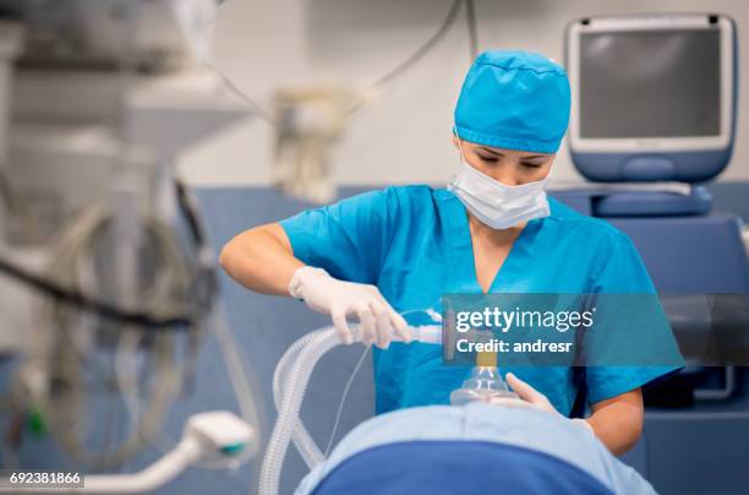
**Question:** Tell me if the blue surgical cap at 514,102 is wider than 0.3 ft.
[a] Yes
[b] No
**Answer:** a

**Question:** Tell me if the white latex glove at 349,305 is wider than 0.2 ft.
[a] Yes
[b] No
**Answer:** a

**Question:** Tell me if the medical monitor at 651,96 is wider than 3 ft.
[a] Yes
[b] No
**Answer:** b

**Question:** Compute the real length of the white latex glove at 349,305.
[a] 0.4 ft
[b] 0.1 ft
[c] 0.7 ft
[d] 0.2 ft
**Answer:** c

